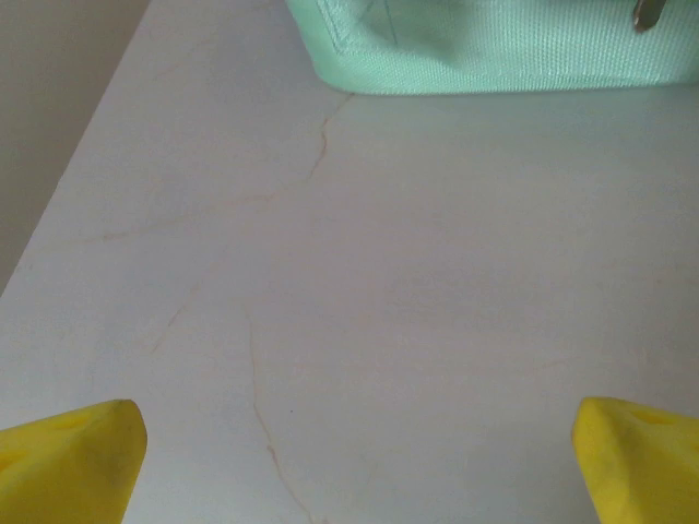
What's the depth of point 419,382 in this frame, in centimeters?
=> 15.6 centimeters
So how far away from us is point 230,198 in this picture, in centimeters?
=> 22.5 centimeters
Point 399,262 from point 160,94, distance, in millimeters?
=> 214 millimeters
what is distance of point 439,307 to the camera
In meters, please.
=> 0.165 meters
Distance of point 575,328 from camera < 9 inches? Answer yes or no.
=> yes
